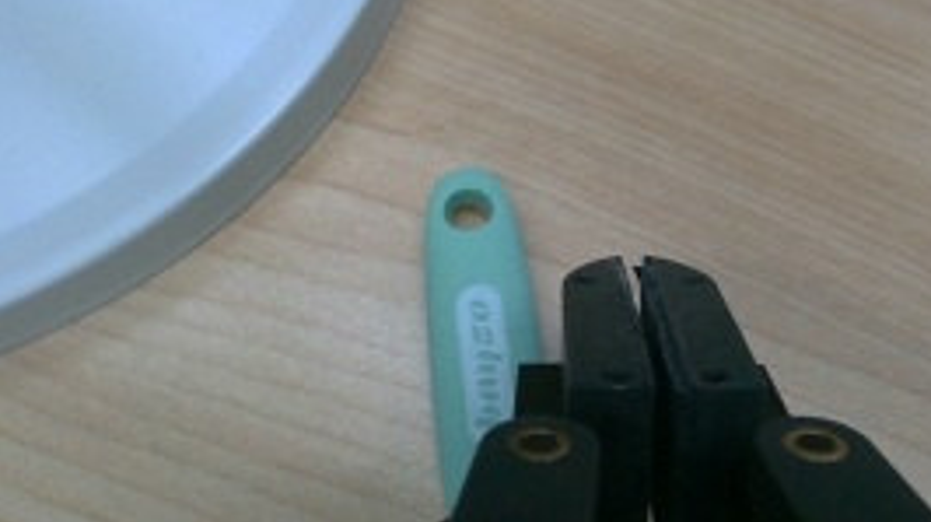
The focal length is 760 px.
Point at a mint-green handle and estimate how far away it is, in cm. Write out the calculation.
Pixel: (477, 324)
Edges: (430, 341), (542, 334)
Span in pixels = sqrt((542 - 430)^2 + (341 - 334)^2) = 112 px
Real span: about 1.7 cm
Distance = focal length * real span / span in pixels = 760 * 1.7 / 112 = 11.5 cm
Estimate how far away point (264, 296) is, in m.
0.126
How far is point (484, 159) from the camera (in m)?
0.136
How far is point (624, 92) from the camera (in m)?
0.142
